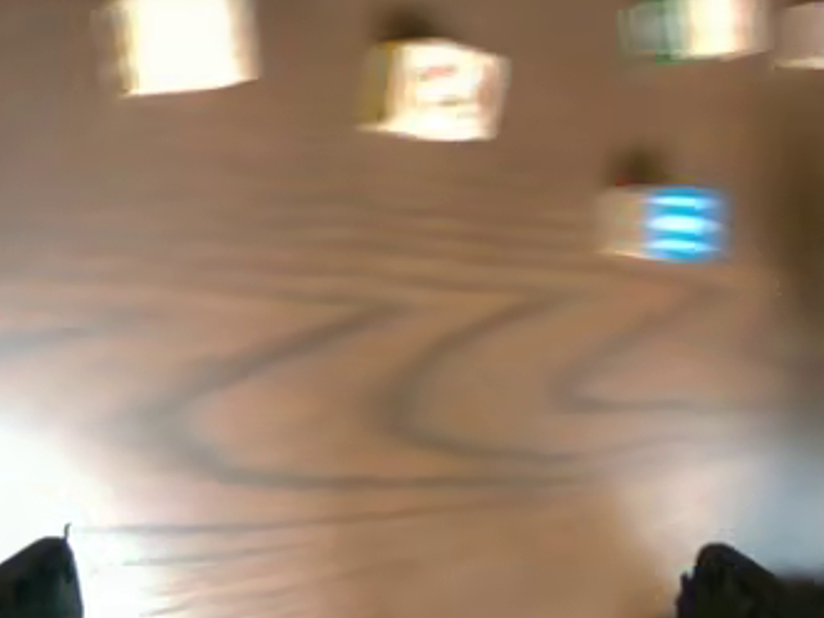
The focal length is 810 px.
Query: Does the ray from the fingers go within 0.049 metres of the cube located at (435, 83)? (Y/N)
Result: Y
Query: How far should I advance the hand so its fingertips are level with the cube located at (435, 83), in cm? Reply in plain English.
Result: The cube located at (435, 83) lies ahead of the gripper tips, along the gripper axis, by 21.3 centimetres.
